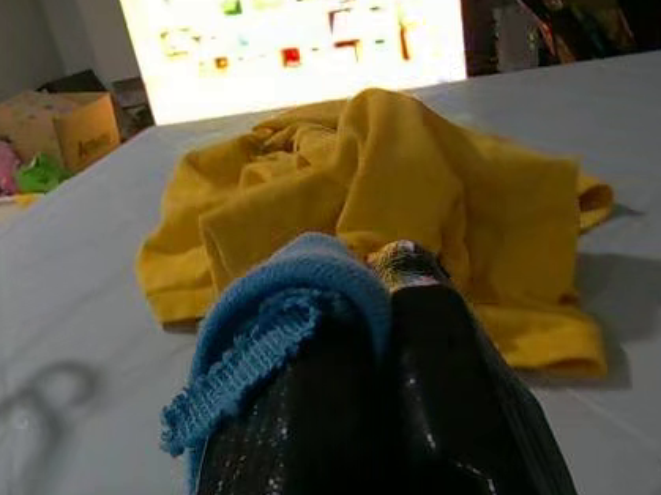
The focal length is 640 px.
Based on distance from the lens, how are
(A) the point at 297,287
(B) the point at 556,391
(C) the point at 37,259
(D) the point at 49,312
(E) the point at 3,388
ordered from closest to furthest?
(A) the point at 297,287, (B) the point at 556,391, (E) the point at 3,388, (D) the point at 49,312, (C) the point at 37,259

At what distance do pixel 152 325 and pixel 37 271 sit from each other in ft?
0.529

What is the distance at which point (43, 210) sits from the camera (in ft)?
1.980

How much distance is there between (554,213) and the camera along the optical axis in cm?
29.9

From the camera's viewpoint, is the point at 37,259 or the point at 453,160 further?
the point at 37,259

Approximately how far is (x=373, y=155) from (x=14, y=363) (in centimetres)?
22.5

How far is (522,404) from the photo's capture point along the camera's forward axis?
6.6 centimetres

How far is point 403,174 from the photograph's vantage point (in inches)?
11.04

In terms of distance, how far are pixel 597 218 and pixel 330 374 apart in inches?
13.81

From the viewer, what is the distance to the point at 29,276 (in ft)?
1.484

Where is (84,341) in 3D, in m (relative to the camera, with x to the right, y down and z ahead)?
(-0.137, 0.052, 0.348)

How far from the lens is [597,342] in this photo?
10.43 inches

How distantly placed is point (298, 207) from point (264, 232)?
0.020 m

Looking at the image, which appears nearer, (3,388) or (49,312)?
(3,388)

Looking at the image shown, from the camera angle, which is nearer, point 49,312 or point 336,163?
point 336,163

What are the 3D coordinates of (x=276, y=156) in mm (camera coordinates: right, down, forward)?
(-33, -55, 389)

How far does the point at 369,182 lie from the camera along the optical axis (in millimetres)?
278

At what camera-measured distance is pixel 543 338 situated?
27.1 centimetres

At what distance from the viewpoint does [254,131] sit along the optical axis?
43.4 cm

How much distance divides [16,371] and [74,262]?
14.2 cm

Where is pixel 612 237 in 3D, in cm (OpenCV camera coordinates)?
(15.5, -0.6, 36.2)

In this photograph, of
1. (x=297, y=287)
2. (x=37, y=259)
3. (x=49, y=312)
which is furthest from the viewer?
(x=37, y=259)
